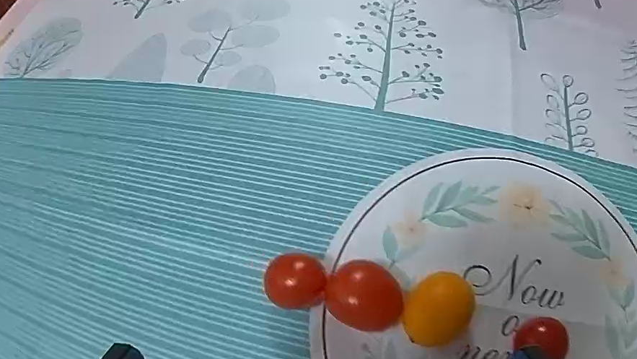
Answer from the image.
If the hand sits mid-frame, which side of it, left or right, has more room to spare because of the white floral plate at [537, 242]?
left

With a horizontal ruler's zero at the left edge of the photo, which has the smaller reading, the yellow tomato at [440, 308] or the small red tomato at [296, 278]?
the small red tomato

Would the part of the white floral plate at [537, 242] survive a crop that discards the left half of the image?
yes

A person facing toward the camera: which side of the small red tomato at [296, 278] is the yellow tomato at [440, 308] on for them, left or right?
left

